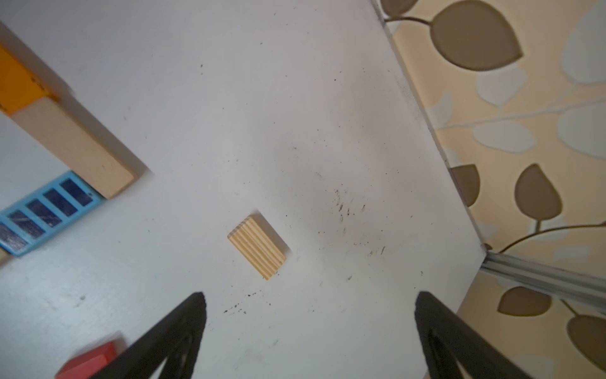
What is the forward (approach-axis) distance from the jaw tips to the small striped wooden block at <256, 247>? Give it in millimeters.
113 mm more.
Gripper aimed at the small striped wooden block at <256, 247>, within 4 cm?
No
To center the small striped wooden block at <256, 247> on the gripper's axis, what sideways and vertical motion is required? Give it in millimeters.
Move 55 mm left and 68 mm down.
